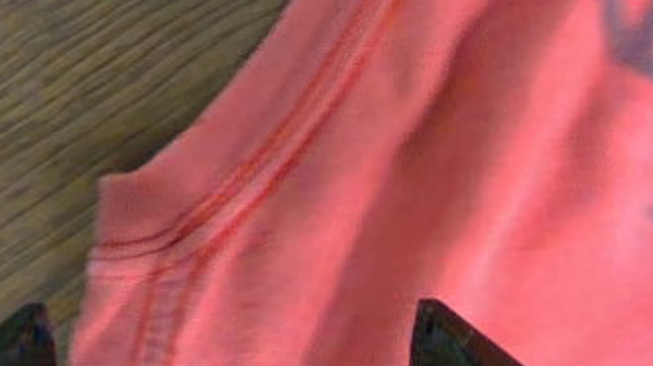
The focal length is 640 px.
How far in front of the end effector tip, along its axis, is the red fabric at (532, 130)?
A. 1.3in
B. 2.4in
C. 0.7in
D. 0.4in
B

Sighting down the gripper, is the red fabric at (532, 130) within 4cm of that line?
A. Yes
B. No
B

